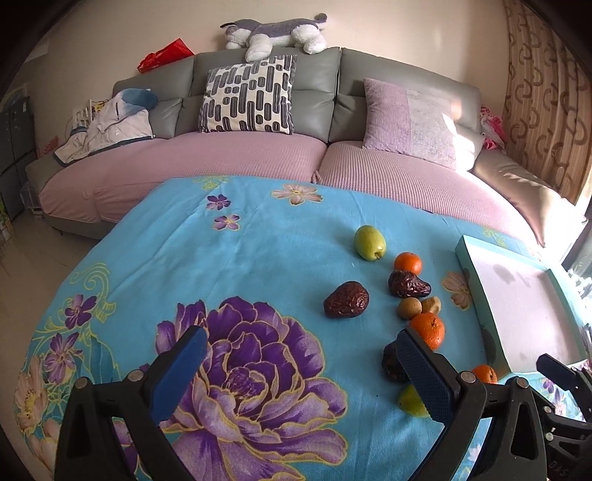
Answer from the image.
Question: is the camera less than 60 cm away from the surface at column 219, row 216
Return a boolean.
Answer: True

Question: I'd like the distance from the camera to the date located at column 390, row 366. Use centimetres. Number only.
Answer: 15.9

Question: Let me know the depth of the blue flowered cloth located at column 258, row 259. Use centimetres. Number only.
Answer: 26.3

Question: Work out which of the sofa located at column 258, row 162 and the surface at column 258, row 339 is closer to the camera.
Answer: surface at column 258, row 339

